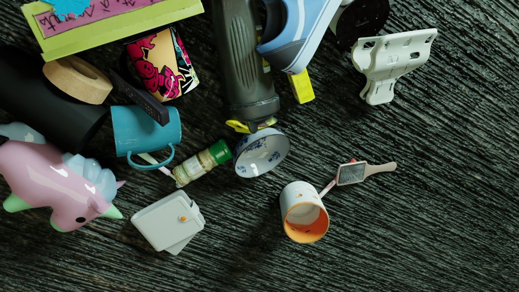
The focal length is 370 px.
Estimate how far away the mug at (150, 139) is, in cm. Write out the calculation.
Edge pixels: (114, 137), (181, 137)
Real size across the line of sight ≈ 11.0 cm
Apparent size = 181 - 114 = 67 px
Distance from the camera = focal length × real size / apparent size = 370 × 11.0 / 67 = 60.7 cm
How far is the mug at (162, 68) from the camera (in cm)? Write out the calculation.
Edge pixels: (149, 35), (177, 98)
Real size across the line of sight ≈ 10.8 cm
Apparent size = √((177 - 149)² + (98 - 35)²) = 69 px
Distance from the camera = focal length × real size / apparent size = 370 × 10.8 / 69 = 57.9 cm
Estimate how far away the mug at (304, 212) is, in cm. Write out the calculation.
Edge pixels: (304, 181), (304, 243)
Real size across the line of sight ≈ 11.8 cm
Apparent size = 243 - 181 = 62 px
Distance from the camera = focal length × real size / apparent size = 370 × 11.8 / 62 = 70.4 cm
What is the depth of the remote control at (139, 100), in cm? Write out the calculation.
Edge pixels: (109, 69), (169, 121)
Real size across the line of sight ≈ 12.3 cm
Apparent size = √((169 - 109)² + (121 - 69)²) = 79 px
Distance from the camera = focal length × real size / apparent size = 370 × 12.3 / 79 = 57.6 cm
